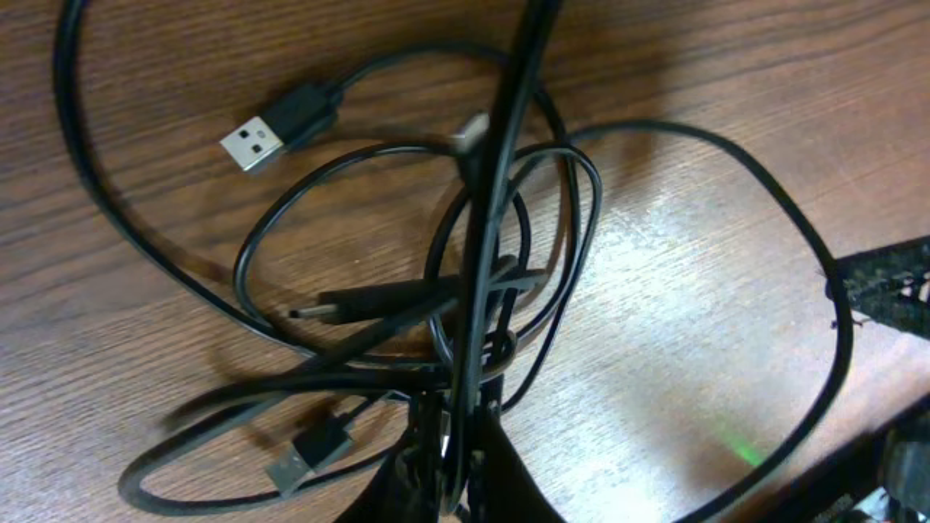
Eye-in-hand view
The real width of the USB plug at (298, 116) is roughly 13 mm.
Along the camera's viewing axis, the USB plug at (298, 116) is 128 mm out.
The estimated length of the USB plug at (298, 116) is 32 mm.
